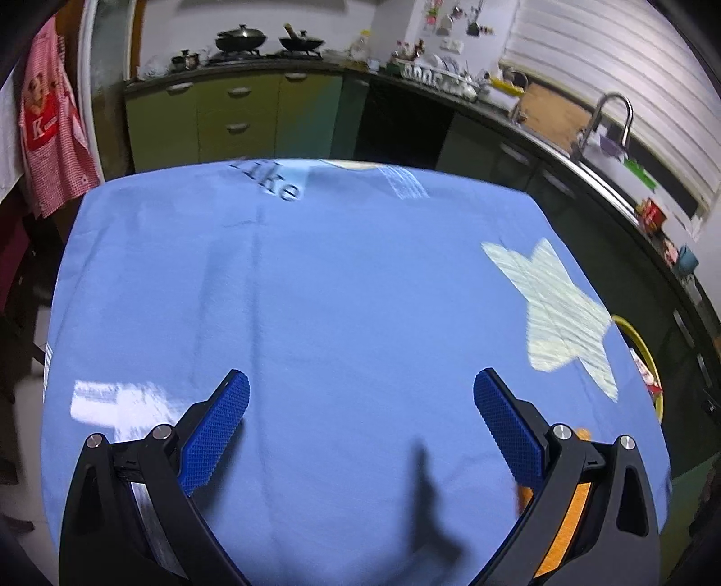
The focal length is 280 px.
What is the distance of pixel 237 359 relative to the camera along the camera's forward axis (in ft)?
0.499

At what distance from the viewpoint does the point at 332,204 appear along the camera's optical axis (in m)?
0.265

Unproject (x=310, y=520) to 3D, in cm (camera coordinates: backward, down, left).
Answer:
(-10.4, 10.9, 2.3)

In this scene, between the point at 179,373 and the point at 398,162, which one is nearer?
the point at 179,373

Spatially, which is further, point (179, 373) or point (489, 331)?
point (489, 331)

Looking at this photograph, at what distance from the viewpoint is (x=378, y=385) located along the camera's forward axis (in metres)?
0.160

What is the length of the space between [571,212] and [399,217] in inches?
30.18

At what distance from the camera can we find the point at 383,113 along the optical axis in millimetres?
1202

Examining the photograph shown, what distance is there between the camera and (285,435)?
0.430 feet

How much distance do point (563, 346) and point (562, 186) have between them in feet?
2.405

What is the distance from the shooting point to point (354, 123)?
4.611 feet

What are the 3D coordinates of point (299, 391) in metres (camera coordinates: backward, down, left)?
(-0.148, 0.052, 0.033)

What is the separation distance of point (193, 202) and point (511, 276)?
329 mm

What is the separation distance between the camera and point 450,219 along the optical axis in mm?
293

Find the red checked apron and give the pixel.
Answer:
[49, 130]

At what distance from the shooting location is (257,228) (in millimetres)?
226

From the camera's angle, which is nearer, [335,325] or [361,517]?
[361,517]

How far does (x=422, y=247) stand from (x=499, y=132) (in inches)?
34.31

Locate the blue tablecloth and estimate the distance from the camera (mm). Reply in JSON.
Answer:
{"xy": [337, 292], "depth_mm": 199}
